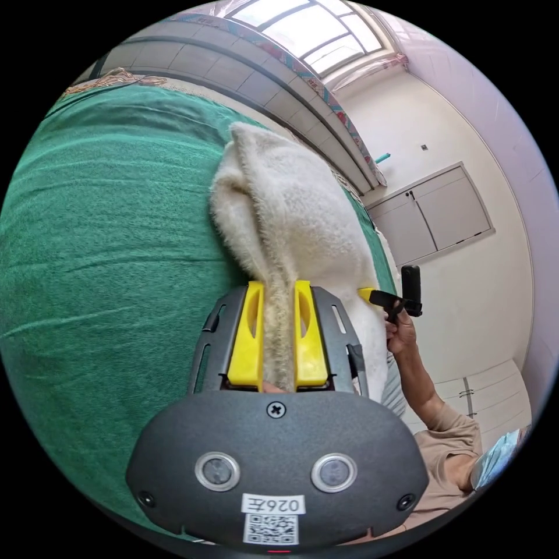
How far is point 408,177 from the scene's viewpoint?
1606 millimetres

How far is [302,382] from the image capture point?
6.3 cm

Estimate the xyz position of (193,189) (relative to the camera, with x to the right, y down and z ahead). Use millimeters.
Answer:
(-100, -107, 149)

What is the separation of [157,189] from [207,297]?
0.408ft

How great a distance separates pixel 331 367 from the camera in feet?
0.22

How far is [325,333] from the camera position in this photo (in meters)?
0.08

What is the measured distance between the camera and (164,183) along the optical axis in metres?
0.13

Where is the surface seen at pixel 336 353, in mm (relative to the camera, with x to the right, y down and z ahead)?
(26, 33, 72)

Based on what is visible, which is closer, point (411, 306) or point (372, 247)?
point (411, 306)

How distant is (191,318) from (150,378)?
5.8 centimetres

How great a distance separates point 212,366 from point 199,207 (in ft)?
0.52

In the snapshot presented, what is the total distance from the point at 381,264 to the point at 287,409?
0.88 meters

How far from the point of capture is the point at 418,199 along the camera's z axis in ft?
5.27

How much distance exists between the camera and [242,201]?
14.3 centimetres

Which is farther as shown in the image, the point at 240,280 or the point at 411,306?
the point at 411,306

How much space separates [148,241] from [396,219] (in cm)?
264.8

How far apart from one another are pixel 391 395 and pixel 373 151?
2.98 metres

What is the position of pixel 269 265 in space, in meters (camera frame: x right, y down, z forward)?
(-0.011, -0.018, 0.143)

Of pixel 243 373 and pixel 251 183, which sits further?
pixel 251 183

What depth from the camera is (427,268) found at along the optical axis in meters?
1.76

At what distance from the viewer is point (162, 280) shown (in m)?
0.11

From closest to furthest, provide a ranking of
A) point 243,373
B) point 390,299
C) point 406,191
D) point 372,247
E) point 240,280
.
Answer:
point 243,373 → point 240,280 → point 390,299 → point 372,247 → point 406,191

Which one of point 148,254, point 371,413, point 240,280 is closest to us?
point 371,413
